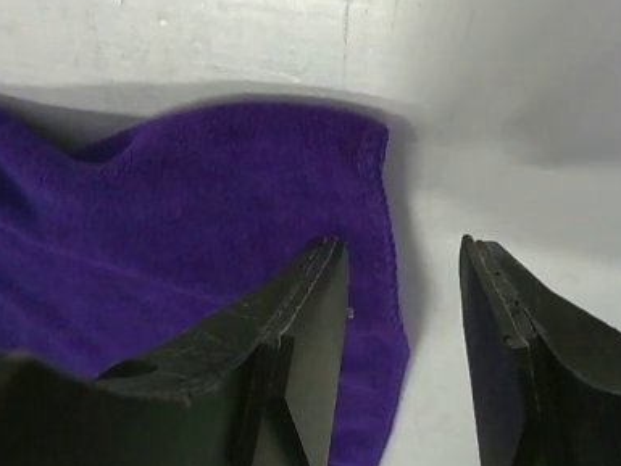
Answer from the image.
Measured sideways from the fingers, the position of the dark purple towel located at (83, 257) is ninety-four millimetres to the left.
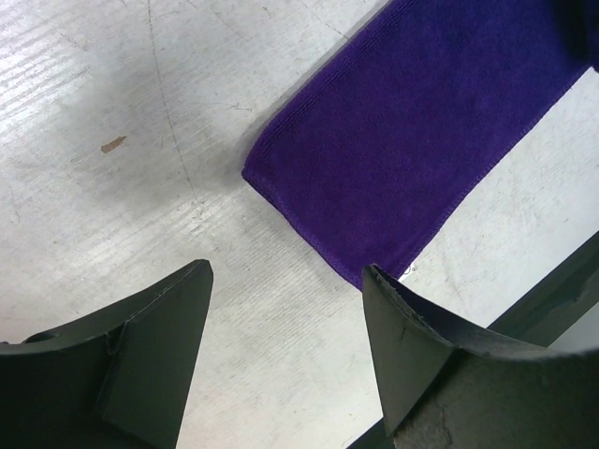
Measured sideways from the fingers, the position of the dark purple towel located at (379, 147) is fifty-four millimetres to the right.
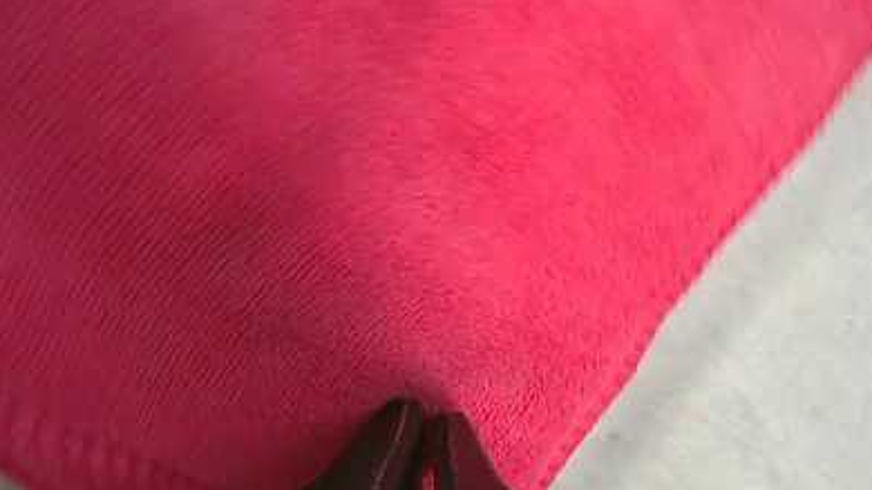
Measured sideways from the fingers, the position of the pink cloth located at (197, 119) is twenty-nine millimetres to the left.
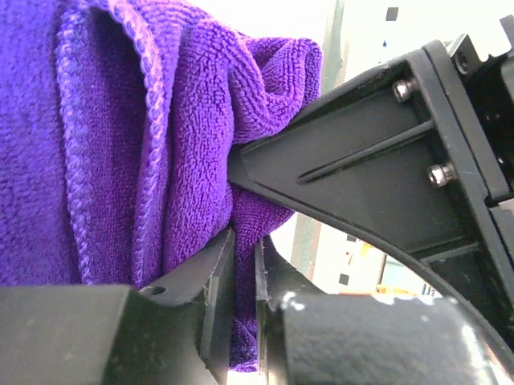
Measured sideways from the fingers, the position of the purple towel located at (129, 96) is thirty millimetres to the left.
